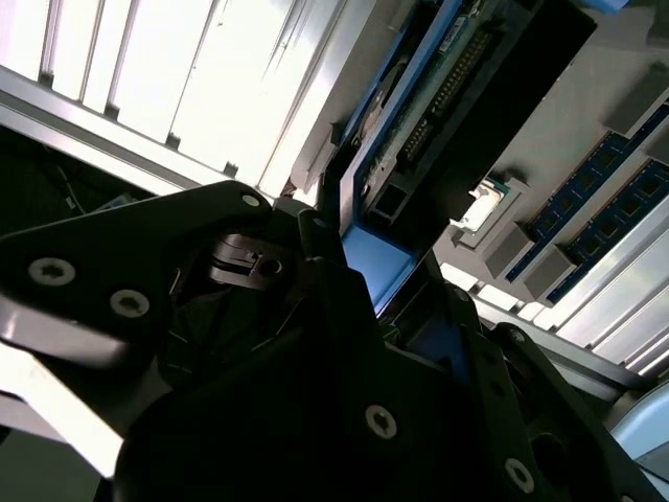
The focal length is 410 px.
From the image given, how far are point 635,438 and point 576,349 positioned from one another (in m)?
0.091

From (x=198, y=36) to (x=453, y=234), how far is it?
199 millimetres

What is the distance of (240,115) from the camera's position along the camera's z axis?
10.00 inches

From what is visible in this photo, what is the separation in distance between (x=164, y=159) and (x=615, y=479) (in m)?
0.271

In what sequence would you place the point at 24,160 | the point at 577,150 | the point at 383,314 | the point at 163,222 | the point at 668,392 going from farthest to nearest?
1. the point at 24,160
2. the point at 668,392
3. the point at 577,150
4. the point at 383,314
5. the point at 163,222

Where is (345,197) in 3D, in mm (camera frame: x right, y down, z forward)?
(4, -18, 141)

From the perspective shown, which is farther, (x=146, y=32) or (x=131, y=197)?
(x=131, y=197)

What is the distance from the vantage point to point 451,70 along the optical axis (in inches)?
3.97

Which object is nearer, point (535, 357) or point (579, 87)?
point (535, 357)

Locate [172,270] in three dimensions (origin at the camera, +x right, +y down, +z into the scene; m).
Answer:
(-0.032, 0.004, 0.083)

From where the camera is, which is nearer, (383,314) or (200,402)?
(200,402)

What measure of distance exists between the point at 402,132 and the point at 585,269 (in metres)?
0.211

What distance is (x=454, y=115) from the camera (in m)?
0.102

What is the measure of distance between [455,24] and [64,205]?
1351 mm

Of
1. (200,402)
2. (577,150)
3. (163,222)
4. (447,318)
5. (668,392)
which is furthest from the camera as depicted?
(668,392)

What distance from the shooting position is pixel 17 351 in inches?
2.41

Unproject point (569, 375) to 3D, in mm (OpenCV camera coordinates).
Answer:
(205, 110, 356)

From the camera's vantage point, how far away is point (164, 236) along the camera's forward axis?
0.082m

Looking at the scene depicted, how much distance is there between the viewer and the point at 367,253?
118 millimetres

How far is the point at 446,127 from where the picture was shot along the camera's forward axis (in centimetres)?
10.3

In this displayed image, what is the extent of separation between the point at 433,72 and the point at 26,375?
11.2 cm

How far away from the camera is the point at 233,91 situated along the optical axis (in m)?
0.247

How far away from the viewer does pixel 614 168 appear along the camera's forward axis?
23.0 cm
